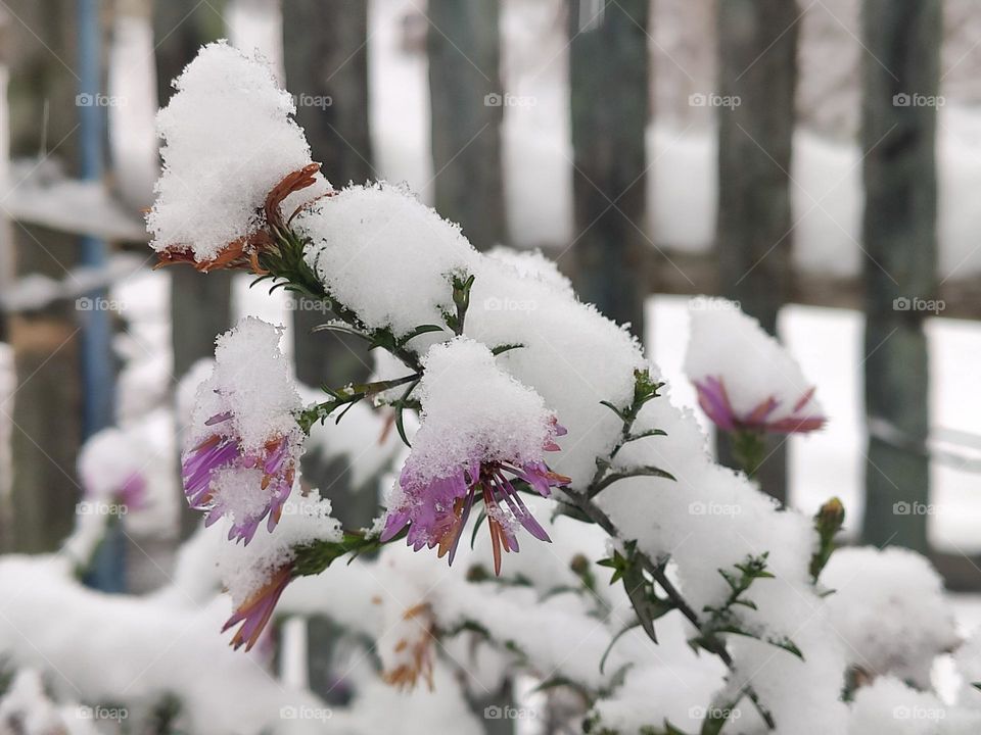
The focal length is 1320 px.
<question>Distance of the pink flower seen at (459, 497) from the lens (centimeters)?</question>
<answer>The depth is 20.8 centimeters.</answer>
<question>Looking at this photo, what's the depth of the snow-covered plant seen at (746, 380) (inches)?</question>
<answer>Estimated at 12.2 inches.</answer>
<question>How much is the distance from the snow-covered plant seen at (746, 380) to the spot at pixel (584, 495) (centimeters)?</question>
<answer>The distance is about 8.4 centimeters.</answer>
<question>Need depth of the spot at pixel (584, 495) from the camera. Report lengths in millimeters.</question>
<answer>The depth is 240 millimeters.</answer>
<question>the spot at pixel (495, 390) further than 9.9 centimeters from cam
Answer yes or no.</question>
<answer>yes</answer>
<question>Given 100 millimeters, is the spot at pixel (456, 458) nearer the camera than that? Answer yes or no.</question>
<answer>no</answer>
